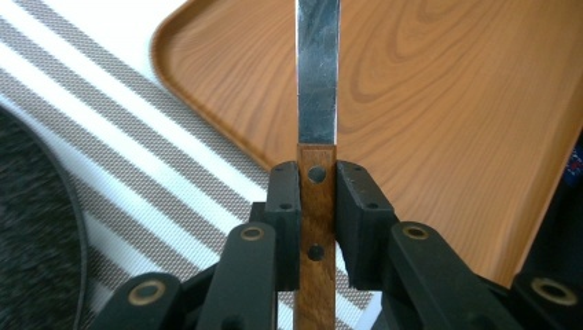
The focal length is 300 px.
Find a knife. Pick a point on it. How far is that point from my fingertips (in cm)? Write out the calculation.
Where the fingertips would meet: at (317, 184), depth: about 11.4 cm
Knife: at (314, 202), depth: about 9.2 cm
Ahead = object depth - fingertip depth = 9.2 - 11.4 = -2.2 cm
Right of the fingertips: about -0.3 cm
Down from the fingertips: about 0.4 cm
Total distance = sqrt(ahead^2 + right^2 + down^2) = sqrt((-2.2)^2 + (-0.3)^2 + 0.4^2) = 2.3 cm
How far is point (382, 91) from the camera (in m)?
0.206
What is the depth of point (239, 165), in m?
0.179
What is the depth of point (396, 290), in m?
0.061
